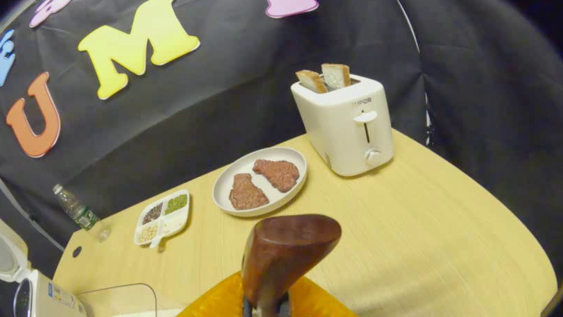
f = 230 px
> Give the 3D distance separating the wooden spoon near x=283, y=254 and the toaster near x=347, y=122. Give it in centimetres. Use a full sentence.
The distance separating the wooden spoon near x=283, y=254 and the toaster near x=347, y=122 is roughly 28.9cm.
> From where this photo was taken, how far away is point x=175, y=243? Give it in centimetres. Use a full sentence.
The range from the camera to point x=175, y=243 is 37.0cm.
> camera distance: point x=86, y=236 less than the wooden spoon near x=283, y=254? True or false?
False
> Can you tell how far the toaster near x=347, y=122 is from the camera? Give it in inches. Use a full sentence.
From the lens, the toaster near x=347, y=122 is about 12.7in away.
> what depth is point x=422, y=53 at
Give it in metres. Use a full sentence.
The z-distance from the camera to point x=422, y=53 is 0.640m.
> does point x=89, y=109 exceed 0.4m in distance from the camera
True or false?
True
